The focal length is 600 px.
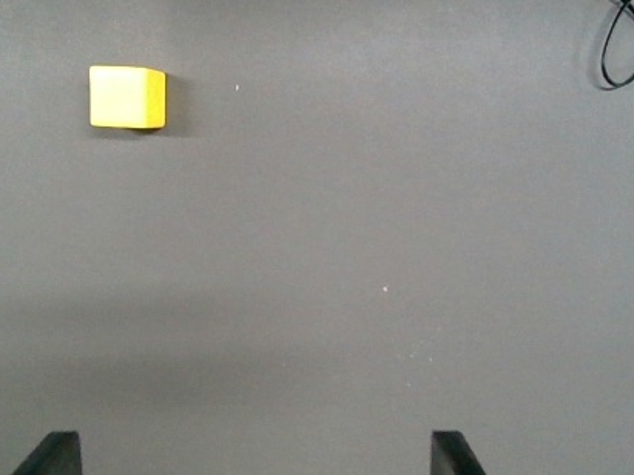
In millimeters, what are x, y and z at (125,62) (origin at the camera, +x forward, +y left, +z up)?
(534, 174, 160)

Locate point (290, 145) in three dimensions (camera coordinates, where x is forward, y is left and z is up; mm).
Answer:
(552, 25, 85)

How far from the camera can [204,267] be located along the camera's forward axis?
1.871 feet

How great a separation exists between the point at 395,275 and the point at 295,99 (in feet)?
0.62

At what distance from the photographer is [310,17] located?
0.53 metres

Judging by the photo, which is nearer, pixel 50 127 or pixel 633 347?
pixel 50 127

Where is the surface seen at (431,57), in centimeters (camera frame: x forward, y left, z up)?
(54.1, -10.2, 16.1)

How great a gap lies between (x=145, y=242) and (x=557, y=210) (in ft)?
1.28

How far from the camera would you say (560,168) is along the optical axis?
56.2 cm

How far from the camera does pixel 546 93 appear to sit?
54.9 cm

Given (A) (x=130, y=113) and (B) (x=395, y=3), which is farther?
(B) (x=395, y=3)

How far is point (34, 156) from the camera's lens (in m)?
0.55

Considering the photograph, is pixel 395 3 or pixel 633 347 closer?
pixel 395 3

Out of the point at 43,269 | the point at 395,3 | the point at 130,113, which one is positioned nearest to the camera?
the point at 130,113

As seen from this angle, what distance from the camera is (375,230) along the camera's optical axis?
568 mm

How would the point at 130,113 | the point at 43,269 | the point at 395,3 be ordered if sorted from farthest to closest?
1. the point at 43,269
2. the point at 395,3
3. the point at 130,113

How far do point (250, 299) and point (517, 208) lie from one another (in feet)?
0.87

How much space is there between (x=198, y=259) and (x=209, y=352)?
0.309ft

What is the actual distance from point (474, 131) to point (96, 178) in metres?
0.35

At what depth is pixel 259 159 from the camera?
553mm

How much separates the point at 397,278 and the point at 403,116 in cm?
15.2

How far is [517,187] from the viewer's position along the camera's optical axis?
1.850 feet

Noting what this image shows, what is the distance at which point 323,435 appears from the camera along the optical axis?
606mm
